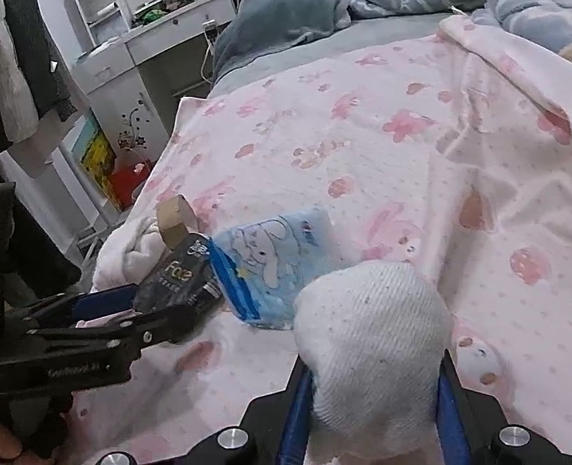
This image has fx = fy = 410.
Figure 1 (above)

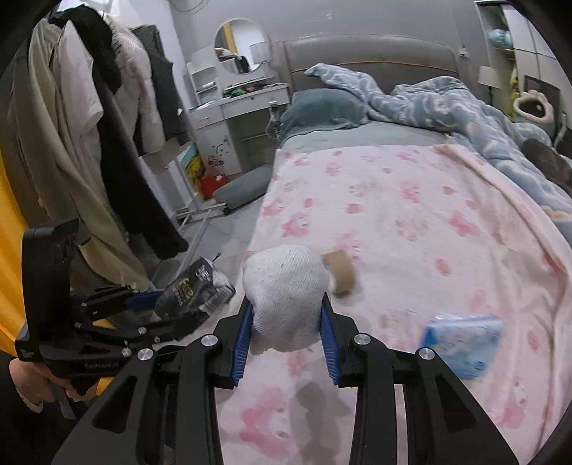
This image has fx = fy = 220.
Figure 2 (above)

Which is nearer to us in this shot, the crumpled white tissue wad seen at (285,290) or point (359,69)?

The closer one is the crumpled white tissue wad seen at (285,290).

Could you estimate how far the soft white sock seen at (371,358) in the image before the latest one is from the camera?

9.2 centimetres or so.

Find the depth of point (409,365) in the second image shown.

Close to 6.2 centimetres.

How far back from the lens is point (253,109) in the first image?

It's 57.0 centimetres away.

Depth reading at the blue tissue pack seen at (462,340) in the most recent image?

Roughly 11.3 centimetres from the viewpoint.

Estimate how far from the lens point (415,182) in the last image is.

Somewhere near 36.4 centimetres.

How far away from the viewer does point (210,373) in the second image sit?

Point (210,373) in the second image sits about 6.3 centimetres away.

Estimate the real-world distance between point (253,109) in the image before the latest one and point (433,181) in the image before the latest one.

The distance is about 39.1 centimetres.

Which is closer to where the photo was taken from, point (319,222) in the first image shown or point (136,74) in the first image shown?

The closer one is point (319,222) in the first image shown.

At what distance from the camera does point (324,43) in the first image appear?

I'd estimate 83.2 centimetres.

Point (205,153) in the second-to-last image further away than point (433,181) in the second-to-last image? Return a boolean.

True

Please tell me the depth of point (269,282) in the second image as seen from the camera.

Depth: 9.8 centimetres.

